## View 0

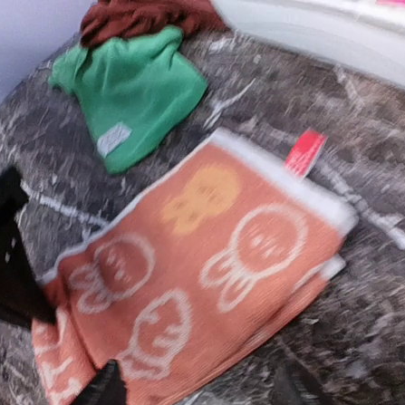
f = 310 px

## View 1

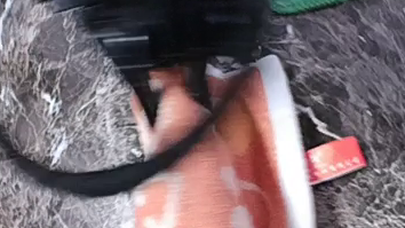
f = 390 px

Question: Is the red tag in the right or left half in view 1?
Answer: right

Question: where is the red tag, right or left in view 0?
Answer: right

